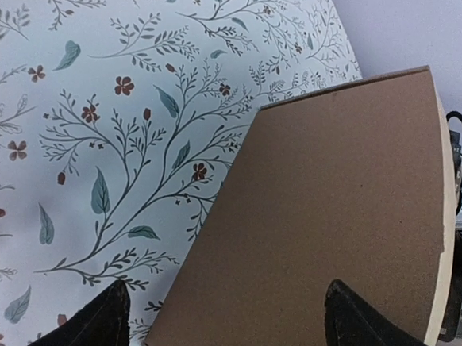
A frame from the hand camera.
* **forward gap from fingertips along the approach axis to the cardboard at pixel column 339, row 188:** 3.0 inches.
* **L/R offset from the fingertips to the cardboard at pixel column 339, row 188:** Right: 2.8 inches.
